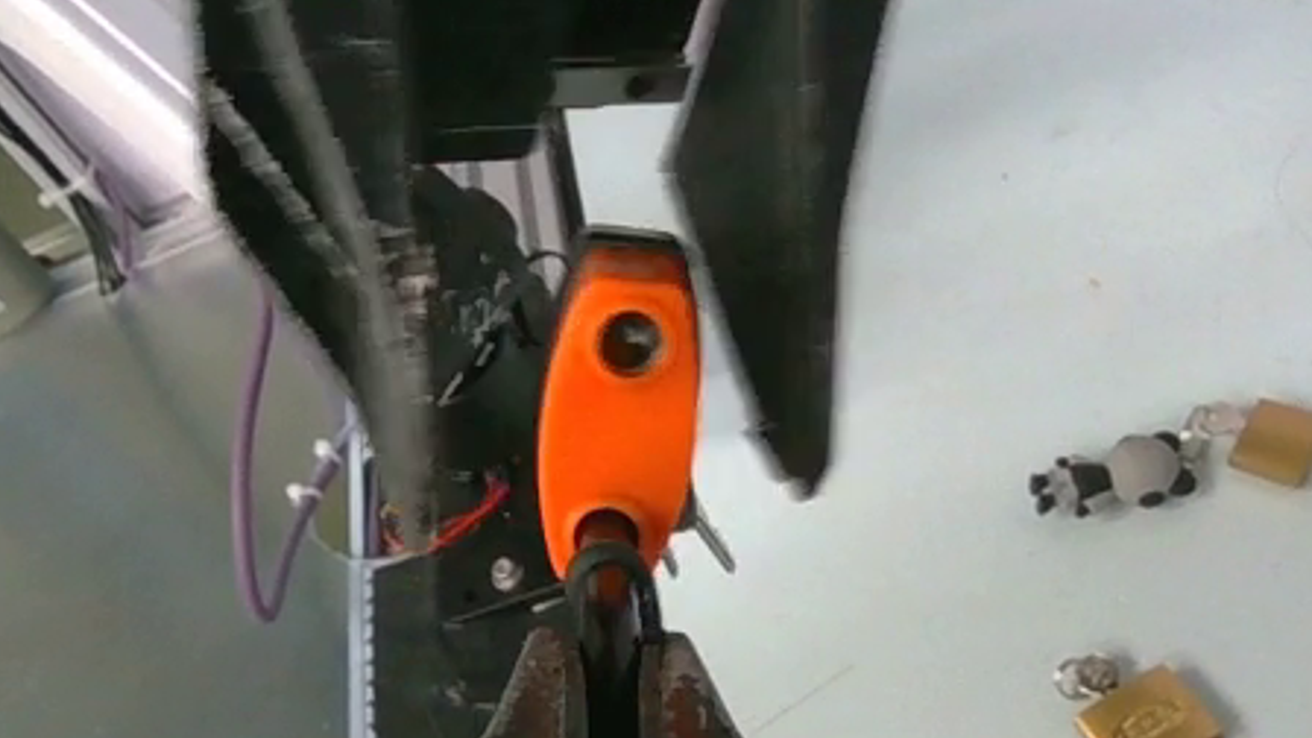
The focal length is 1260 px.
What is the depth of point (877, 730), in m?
0.468
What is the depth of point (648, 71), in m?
0.225
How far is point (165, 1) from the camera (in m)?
0.469
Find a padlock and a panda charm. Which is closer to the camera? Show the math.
Padlock: pixel (1155, 733), depth ≈ 42.0 cm
Panda charm: pixel (1146, 472), depth ≈ 47.3 cm
Depths: 42.0 < 47.3
Answer: padlock
